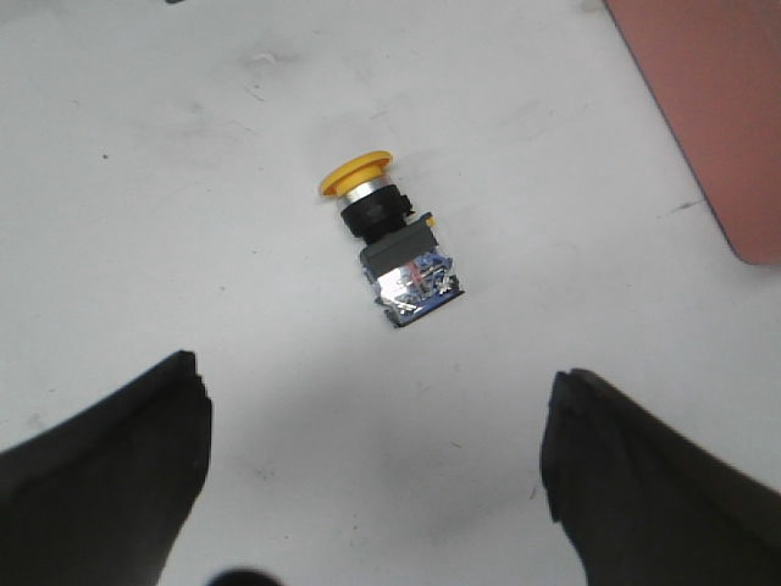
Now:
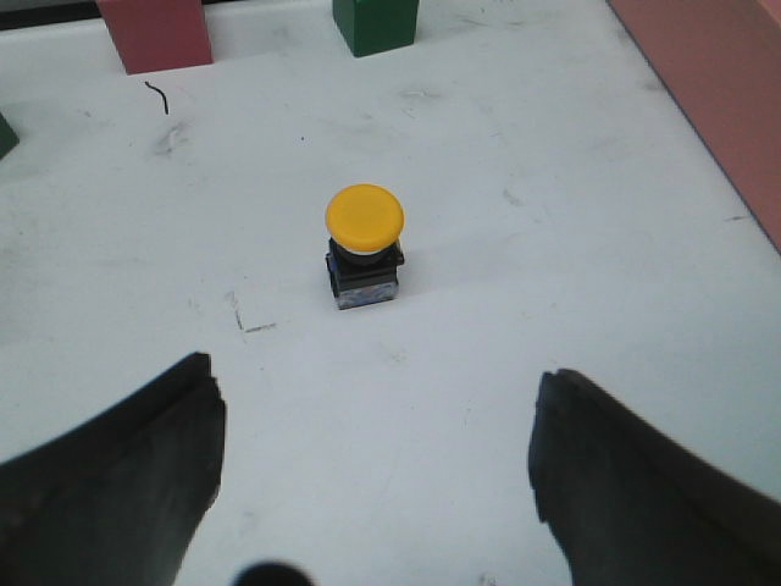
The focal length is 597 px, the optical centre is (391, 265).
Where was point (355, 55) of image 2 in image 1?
[170, 2]
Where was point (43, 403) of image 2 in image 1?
out of view
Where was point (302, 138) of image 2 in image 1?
[107, 156]
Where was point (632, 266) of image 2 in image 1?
[555, 295]
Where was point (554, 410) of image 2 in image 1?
on the gripper
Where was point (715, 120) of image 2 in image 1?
[668, 71]
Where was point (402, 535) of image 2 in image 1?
out of view
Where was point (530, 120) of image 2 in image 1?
[423, 84]
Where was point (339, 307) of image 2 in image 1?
hidden
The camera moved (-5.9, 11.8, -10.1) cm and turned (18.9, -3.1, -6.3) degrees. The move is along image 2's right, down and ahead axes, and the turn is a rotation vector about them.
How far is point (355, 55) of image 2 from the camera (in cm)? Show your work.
Same point in image 1: (170, 2)
Lens distortion: small
With the camera's turn undone = (170, 2) rotated by (-18.9, 3.1, 6.3) degrees = (240, 198)
Shift in y = 198 - 55 = 143 px
Pixels from centre = 198 - 265 = -67 px
Depth = (focal length × move down - pixels from centre × move ahead) / shift = (597 × 11.8 - (-67) × (-10.1)) / 143 = (7044.6 - 676.7) / 143 = 6367.9 / 143 = 44.5 cm
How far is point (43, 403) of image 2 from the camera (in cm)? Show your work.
Same point in image 1: out of view, so can't triangulate
Depth by eye ≈ 30.8 cm
